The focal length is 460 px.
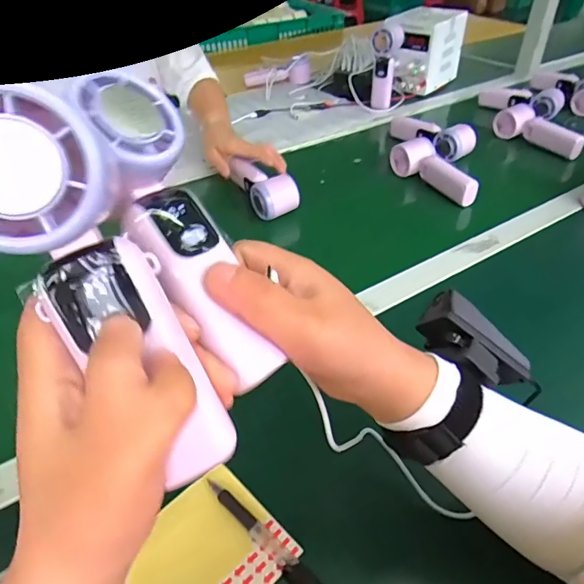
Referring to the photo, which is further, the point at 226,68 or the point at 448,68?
the point at 226,68

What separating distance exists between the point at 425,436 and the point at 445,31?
1085mm

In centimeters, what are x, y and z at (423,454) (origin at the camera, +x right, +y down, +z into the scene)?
(7.6, 9.4, 26.8)

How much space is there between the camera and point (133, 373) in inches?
6.31

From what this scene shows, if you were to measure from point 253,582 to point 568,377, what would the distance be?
40.3 centimetres

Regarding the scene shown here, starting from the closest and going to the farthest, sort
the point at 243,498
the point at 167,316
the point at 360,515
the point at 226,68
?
1. the point at 167,316
2. the point at 243,498
3. the point at 360,515
4. the point at 226,68

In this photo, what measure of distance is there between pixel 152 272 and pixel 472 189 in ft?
2.04

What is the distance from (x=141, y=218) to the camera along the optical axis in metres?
0.21

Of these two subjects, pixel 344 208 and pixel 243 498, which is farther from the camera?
pixel 344 208

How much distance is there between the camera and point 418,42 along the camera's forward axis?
1047mm

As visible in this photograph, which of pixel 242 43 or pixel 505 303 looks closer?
pixel 505 303

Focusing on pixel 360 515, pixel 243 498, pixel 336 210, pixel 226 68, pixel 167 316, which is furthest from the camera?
pixel 226 68

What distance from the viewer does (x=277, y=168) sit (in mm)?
735

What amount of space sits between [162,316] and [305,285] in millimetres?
80

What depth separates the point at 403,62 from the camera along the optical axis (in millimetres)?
1077

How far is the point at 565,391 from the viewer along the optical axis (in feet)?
1.71

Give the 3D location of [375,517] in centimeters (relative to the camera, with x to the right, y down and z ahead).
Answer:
(7.8, 21.0, 42.9)

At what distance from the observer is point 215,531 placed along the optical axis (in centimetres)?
35.8

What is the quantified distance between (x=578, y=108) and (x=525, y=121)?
22.6 cm

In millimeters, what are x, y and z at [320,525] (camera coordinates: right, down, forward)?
(27, 221, 436)

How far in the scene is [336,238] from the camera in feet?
2.63

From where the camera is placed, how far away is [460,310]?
0.915ft

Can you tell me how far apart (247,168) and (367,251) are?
0.795ft
